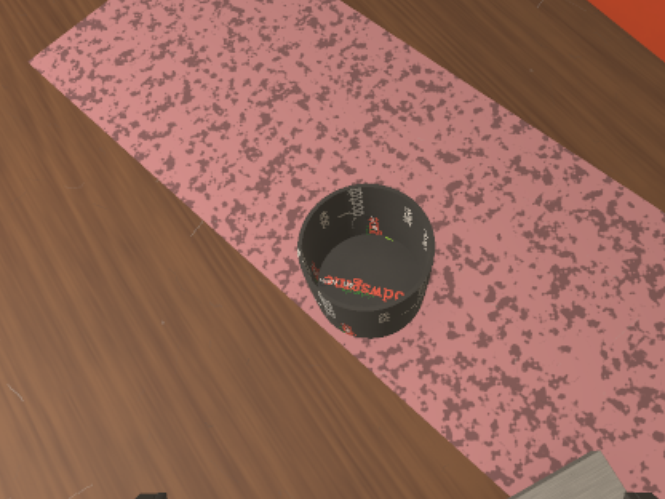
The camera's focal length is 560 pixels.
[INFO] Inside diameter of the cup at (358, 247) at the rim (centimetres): 7.7
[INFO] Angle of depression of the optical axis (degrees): 67
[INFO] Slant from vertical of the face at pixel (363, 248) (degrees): 90
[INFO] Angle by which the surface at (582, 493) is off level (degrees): 0
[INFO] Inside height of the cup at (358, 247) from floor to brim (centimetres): 6.9
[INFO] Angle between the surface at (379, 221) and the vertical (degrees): 1
